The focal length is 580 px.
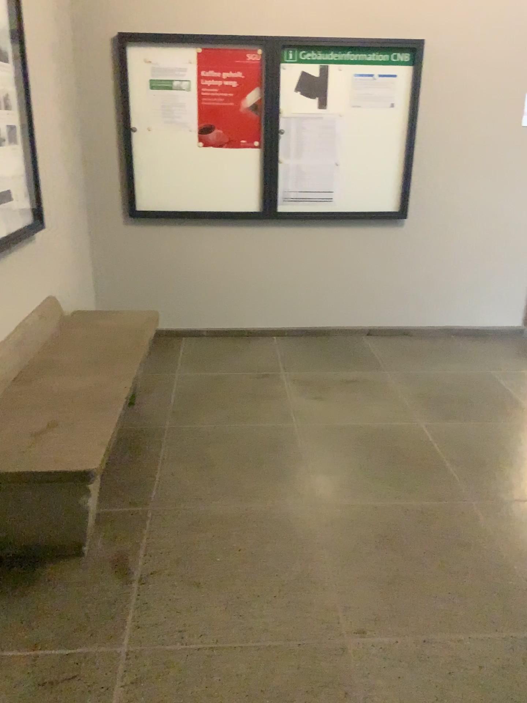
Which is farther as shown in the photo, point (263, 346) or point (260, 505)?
point (263, 346)

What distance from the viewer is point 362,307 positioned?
14.4ft

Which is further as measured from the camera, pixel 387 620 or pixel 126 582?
pixel 126 582

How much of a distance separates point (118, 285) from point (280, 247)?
1.20 metres

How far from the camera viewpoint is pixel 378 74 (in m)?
3.81

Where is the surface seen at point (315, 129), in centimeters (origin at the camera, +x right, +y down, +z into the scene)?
(36, -144, 391)

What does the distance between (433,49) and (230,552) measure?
3.37 metres

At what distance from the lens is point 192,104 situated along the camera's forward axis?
150 inches

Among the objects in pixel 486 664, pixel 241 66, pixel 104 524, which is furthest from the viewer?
pixel 241 66

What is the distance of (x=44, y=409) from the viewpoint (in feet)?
7.34

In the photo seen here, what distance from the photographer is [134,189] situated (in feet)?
13.0

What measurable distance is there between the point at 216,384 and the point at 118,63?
2.12 metres

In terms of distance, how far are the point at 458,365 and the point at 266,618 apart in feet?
8.17

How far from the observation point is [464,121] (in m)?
3.94

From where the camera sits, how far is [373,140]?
3.95 meters

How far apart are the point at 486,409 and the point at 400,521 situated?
122 cm

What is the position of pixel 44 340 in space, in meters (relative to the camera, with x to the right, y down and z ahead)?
(-1.07, -0.02, 2.84)

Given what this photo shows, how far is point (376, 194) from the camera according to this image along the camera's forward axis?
409 cm

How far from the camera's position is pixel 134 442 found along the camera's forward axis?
2.88 m

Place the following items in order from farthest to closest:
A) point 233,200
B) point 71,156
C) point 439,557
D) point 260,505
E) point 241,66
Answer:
point 233,200 > point 241,66 > point 71,156 > point 260,505 > point 439,557

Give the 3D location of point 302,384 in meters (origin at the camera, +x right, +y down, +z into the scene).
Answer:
(0.24, 0.25, 3.57)

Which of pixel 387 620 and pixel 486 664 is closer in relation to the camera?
pixel 486 664

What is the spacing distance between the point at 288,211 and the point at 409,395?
1546mm
